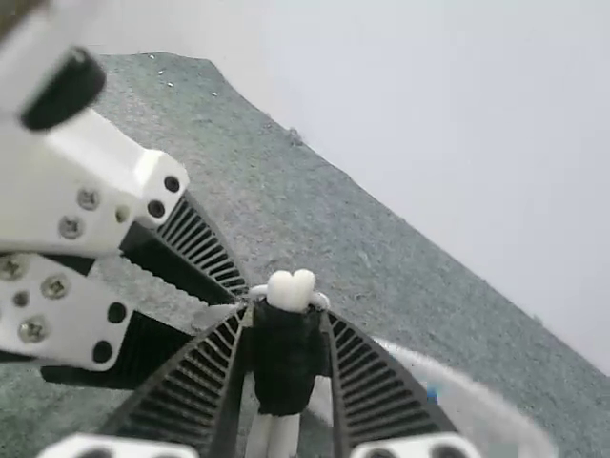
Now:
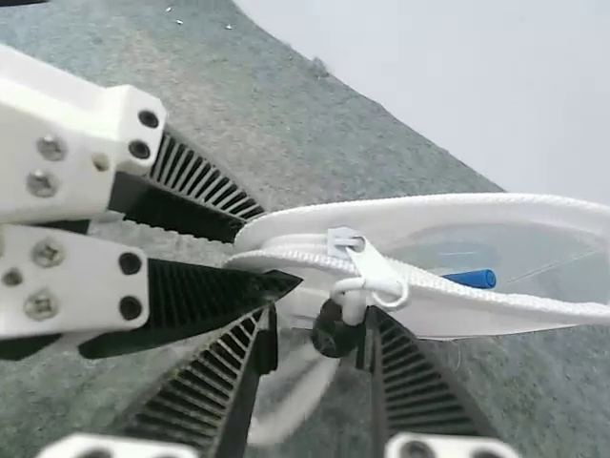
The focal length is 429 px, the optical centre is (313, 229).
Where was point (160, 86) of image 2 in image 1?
[148, 138]
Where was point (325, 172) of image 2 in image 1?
[295, 228]
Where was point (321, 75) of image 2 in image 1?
[296, 144]
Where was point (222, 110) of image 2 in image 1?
[203, 164]
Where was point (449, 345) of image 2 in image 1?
hidden
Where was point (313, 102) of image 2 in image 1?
[287, 166]
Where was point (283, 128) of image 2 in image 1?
[259, 185]
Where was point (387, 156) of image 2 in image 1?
[351, 219]
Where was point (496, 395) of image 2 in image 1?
hidden
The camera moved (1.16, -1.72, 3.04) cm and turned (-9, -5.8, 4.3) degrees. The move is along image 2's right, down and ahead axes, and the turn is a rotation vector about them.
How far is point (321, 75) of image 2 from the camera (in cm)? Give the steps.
Match in image 1: (296, 144)
Lens distortion: small
With the camera's turn undone = (296, 144) rotated by (9, 5.8, -4.3) degrees = (330, 71)
Disparity in x = 330 - 321 = 9 px, too small to triangulate
Depth ≈ 53.0 cm
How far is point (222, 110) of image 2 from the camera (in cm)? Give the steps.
Match in image 1: (203, 164)
Lens distortion: small
With the camera's turn undone = (203, 164) rotated by (9, 5.8, -4.3) degrees = (238, 102)
Disparity in x = 238 - 222 = 16 px
Pixels from centre = 238 - 313 = -75 px
Depth = (focal length * move right - pixels from centre * move ahead) / disparity = (429 * 1.16 - (-75) * 3.04) / 16 = (497.64 - (-228)) / 16 = 725.64 / 16 = 45.4 cm
